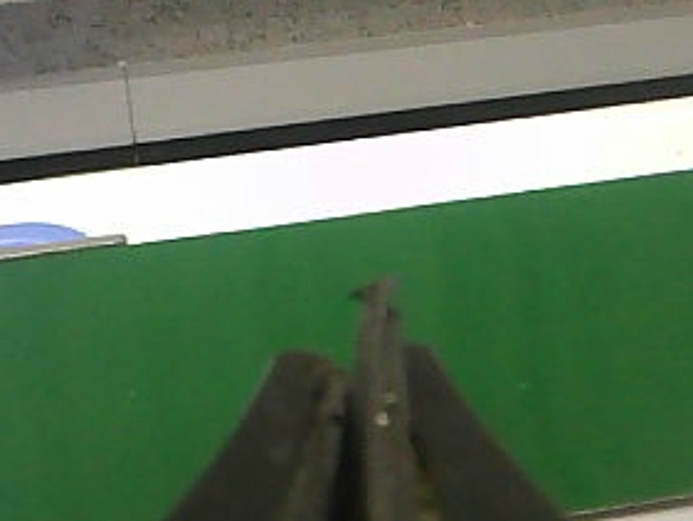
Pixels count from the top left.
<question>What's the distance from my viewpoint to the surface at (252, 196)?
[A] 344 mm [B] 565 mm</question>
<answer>B</answer>
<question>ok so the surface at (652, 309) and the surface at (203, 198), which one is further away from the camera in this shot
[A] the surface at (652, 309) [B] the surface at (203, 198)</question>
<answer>B</answer>
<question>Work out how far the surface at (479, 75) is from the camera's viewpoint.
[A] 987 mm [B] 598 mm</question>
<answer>B</answer>
